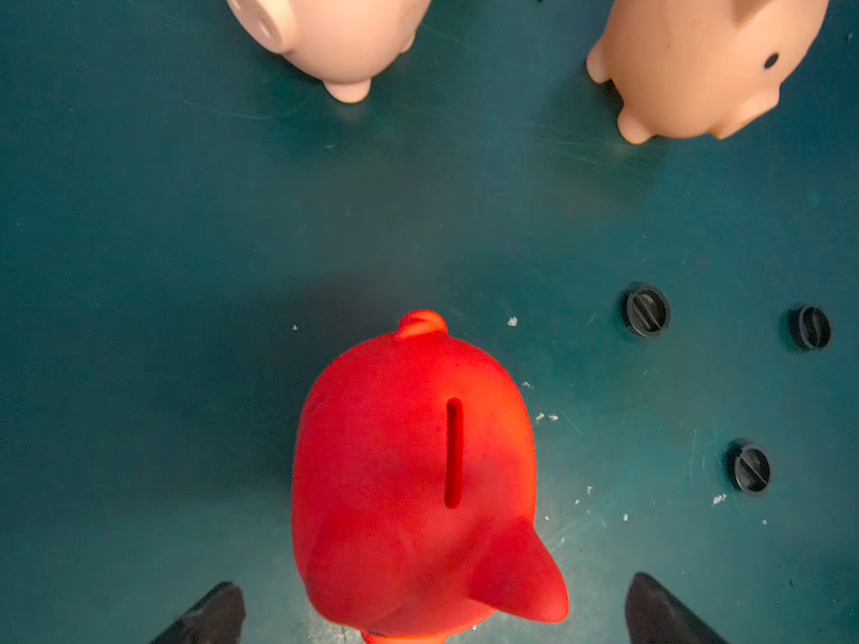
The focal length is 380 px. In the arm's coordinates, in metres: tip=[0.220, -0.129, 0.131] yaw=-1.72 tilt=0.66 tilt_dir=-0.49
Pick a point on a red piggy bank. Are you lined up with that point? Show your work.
Red piggy bank: at (419, 548)
Where the gripper would land if lowered straight down: (415, 542)
Error right in the picture: about 0.001 m
Error up in the picture: about -0.002 m
Picture right, in the arm's axes = (cos(yaw), sin(yaw)) = (cos(-1.72), sin(-1.72)) = (-0.149, -0.989)
Picture up, in the arm's axes = (-sin(yaw), cos(yaw)) = (0.989, -0.149)
Move = error right * picture right + error up * picture up = 0.001 * (-0.149, -0.989) + (-0.002) * (0.989, -0.149) = (-0.002, -0.001) m
New position = tip + move = (0.220, -0.129) + (-0.002, -0.001) = (0.218, -0.130) m
Distance to move = sqrt((-0.002)^2 + (-0.001)^2) = 0.002 m
Lined up (within 0.02 m)? 0.002 < 0.02, so yes
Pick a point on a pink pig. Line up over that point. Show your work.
Pink pig: at (696, 59)
Where the gripper would land if lowered straight down: (415, 542)
Error right in the picture: about 0.167 m
Error up in the picture: about 0.217 m
Picture right, in the arm's axes = (cos(yaw), sin(yaw)) = (cos(-1.72), sin(-1.72)) = (-0.149, -0.989)
Picture up, in the arm's axes = (-sin(yaw), cos(yaw)) = (0.989, -0.149)
Move = error right * picture right + error up * picture up = 0.167 * (-0.149, -0.989) + 0.217 * (0.989, -0.149) = (0.190, -0.197) m
New position = tip + move = (0.220, -0.129) + (0.190, -0.197) = (0.410, -0.326) m
Distance to move = sqrt(0.190^2 + (-0.197)^2) = 0.274 m
Lined up before moving (within 0.02 m)? 0.274 >= 0.02, so no
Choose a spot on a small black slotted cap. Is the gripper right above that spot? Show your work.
Small black slotted cap: at (647, 313)
Where the gripper would land if lowered straight down: (415, 542)
Error right in the picture: about 0.182 m
Error up in the picture: about 0.097 m
Picture right, in the arm's axes = (cos(yaw), sin(yaw)) = (cos(-1.72), sin(-1.72)) = (-0.149, -0.989)
Picture up, in the arm's axes = (-sin(yaw), cos(yaw)) = (0.989, -0.149)
Move = error right * picture right + error up * picture up = 0.182 * (-0.149, -0.989) + 0.097 * (0.989, -0.149) = (0.069, -0.194) m
New position = tip + move = (0.220, -0.129) + (0.069, -0.194) = (0.289, -0.323) m
Distance to move = sqrt(0.069^2 + (-0.194)^2) = 0.206 m
Lined up (within 0.02 m)? 0.206 >= 0.02, so no
